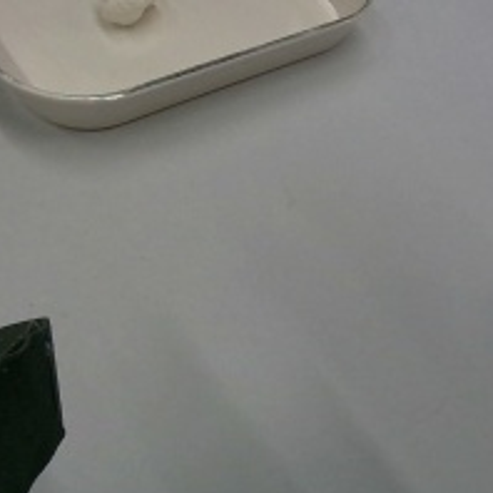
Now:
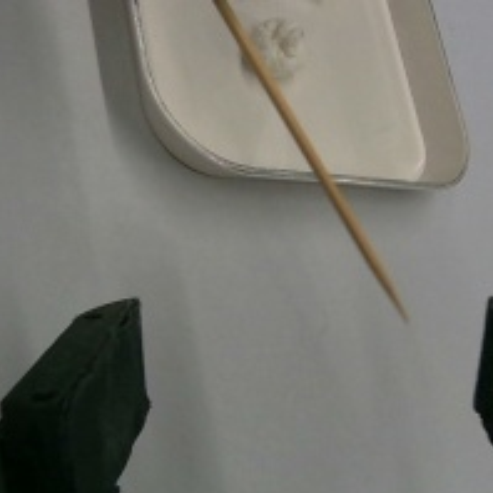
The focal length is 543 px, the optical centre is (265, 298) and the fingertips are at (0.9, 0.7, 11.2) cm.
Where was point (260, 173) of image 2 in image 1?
[137, 89]
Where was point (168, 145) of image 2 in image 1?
[50, 118]
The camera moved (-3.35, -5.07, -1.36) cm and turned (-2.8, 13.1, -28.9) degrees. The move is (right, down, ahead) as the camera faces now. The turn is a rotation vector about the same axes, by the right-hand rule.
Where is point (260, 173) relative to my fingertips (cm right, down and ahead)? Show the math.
Match in image 1: (137, 89)
Lens distortion: small
With the camera's turn undone = (137, 89) rotated by (2.8, -13.1, 28.9) degrees = (136, -26)
Parallax in y = -26 − 173 = -199 px
Pixels from centre = -26 − 298 = -324 px
Depth = (focal length × move down − pixels from centre × move ahead) / parallax = (543 × (-5.07) − (-324) × (-1.36)) / (-199) = (-2753.01 − 440.64) / (-199) = -3193.65 / (-199) = 16.0 cm
Right of the camera = (x − centre x) × depth / focal length = (260 − 265) × 16.0 / 543 = -0.1 cm
Down from the camera = (y − centre y) × depth / focal length = (173 − 298) × 16.0 / 543 = -3.7 cm
Offset = (right, down, depth) − fingertips = (-0.1, -3.7, 16.0) − (0.9, 0.7, 11.2) = (-1.0, -4.4, 4.8) cm
Between the fingers? no
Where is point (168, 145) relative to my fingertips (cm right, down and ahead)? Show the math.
Match in image 1: (50, 118)
Lens distortion: small
With the camera's turn undone = (50, 118) rotated by (2.8, -13.1, 28.9) degrees = (31, -58)
Parallax in y = -58 − 145 = -203 px
Pixels from centre = -58 − 298 = -356 px
Depth = (focal length × move down − pixels from centre × move ahead) / parallax = (543 × (-5.07) − (-356) × (-1.36)) / (-203) = (-2753.01 − 484.16) / (-203) = -3237.17 / (-203) = 15.9 cm
Right of the camera = (x − centre x) × depth / focal length = (168 − 265) × 15.9 / 543 = -2.8 cm
Down from the camera = (y − centre y) × depth / focal length = (145 − 298) × 15.9 / 543 = -4.5 cm
Offset = (right, down, depth) − fingertips = (-2.8, -4.5, 15.9) − (0.9, 0.7, 11.2) = (-3.7, -5.2, 4.7) cm
Between the fingers? no
